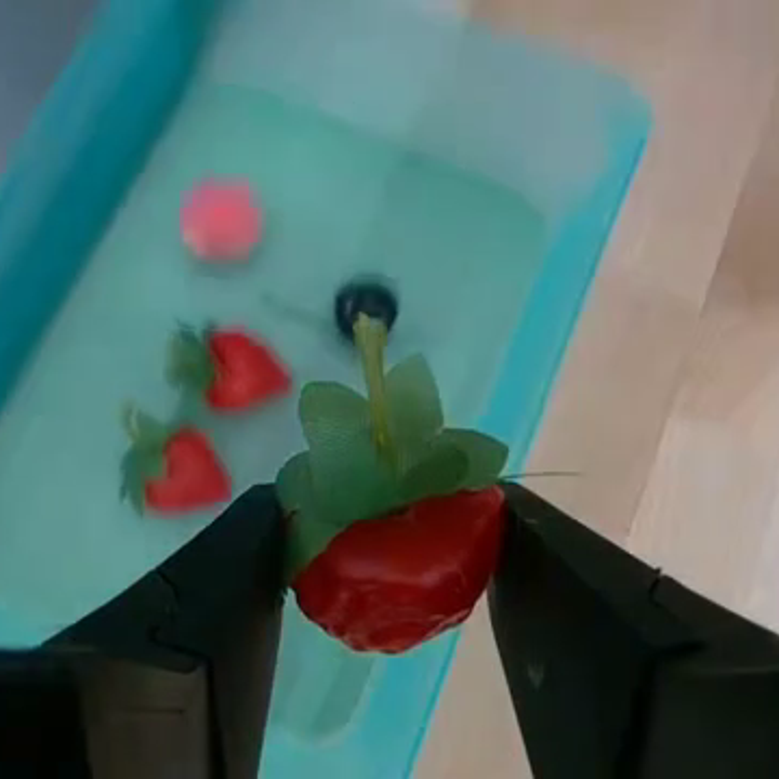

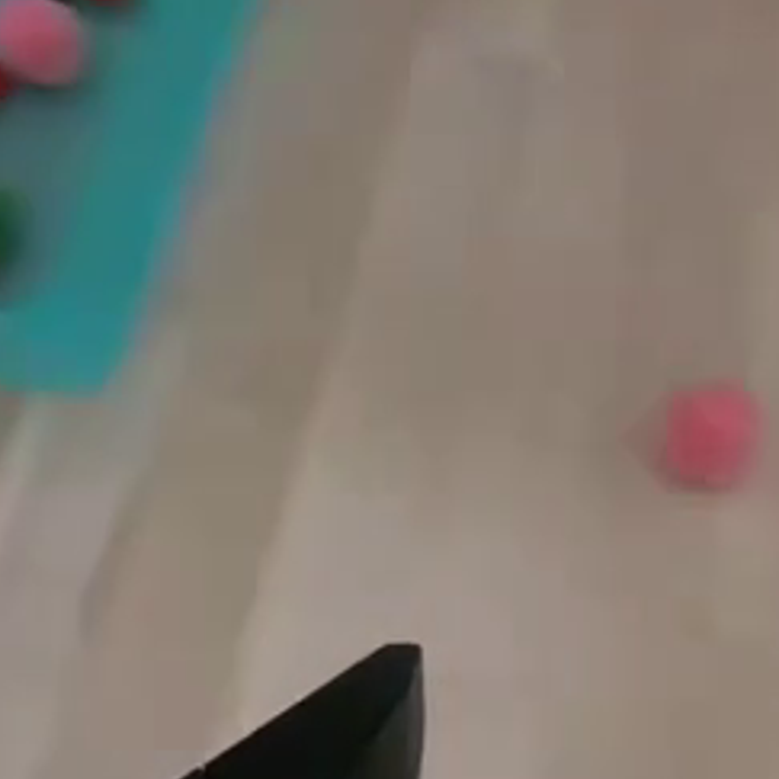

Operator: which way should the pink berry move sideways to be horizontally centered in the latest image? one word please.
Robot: Left
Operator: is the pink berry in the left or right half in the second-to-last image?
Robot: Left
